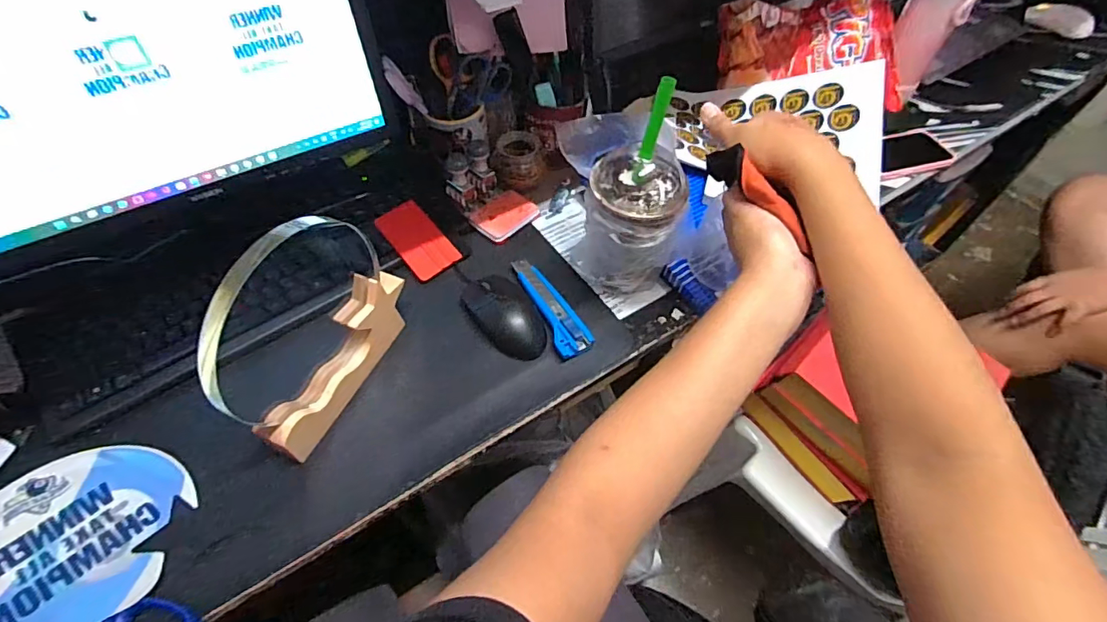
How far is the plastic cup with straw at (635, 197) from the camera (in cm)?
50.1
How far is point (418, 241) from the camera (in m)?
0.595
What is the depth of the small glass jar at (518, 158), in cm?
66.1
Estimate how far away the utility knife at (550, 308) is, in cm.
55.7
